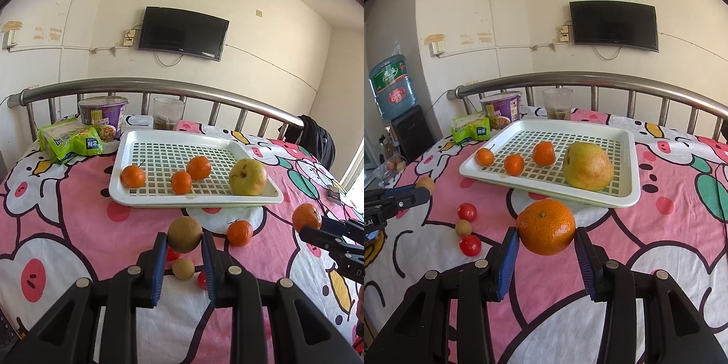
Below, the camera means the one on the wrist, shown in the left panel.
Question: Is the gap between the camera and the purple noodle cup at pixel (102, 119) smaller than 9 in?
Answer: No.

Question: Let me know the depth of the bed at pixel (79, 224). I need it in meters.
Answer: 0.210 m.

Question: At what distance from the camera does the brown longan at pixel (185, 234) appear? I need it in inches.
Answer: 4.5 in.

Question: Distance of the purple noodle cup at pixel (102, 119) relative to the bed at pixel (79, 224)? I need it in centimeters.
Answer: 25.8 cm.

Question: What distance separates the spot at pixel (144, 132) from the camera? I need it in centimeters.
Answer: 41.3 cm.

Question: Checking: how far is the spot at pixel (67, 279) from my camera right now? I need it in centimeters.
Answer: 14.5 cm.

